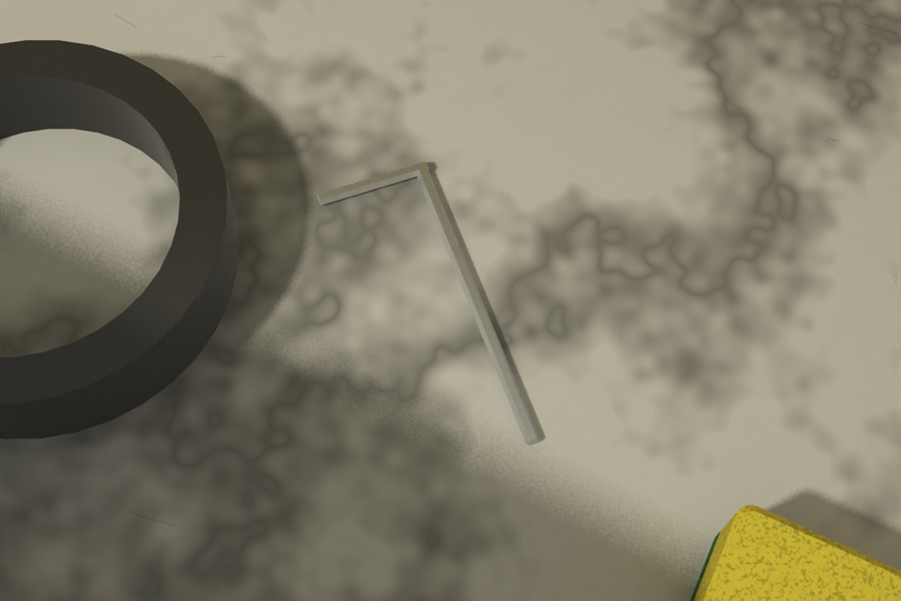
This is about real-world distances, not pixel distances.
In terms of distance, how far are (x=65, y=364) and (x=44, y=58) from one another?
0.085 metres

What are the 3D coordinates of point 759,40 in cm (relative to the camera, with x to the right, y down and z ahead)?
(8.8, -7.4, 36.2)

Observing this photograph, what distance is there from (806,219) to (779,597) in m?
0.111

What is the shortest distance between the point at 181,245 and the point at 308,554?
0.258 ft

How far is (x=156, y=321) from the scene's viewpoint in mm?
294

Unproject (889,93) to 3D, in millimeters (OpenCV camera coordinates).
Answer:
(122, -58, 356)

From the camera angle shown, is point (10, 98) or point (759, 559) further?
point (10, 98)

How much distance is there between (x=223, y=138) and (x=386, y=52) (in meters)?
0.052

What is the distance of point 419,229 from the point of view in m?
0.333

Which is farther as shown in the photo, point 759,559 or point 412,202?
point 412,202

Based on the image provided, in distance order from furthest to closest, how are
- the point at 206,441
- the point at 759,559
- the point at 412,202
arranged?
the point at 412,202
the point at 206,441
the point at 759,559

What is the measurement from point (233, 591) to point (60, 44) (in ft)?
0.474

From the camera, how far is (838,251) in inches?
13.16

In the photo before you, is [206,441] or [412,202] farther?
[412,202]

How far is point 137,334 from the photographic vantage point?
0.293 m

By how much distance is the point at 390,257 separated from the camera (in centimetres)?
33.0

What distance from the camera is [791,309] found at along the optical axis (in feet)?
1.073

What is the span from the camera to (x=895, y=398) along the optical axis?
0.318 m

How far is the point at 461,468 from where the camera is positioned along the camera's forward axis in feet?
1.006

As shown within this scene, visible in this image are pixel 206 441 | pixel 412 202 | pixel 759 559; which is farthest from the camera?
pixel 412 202

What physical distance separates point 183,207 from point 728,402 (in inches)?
5.56

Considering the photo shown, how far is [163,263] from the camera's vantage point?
0.300 meters

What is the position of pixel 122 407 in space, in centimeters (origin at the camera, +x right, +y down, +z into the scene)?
(-7.9, 2.6, 30.6)
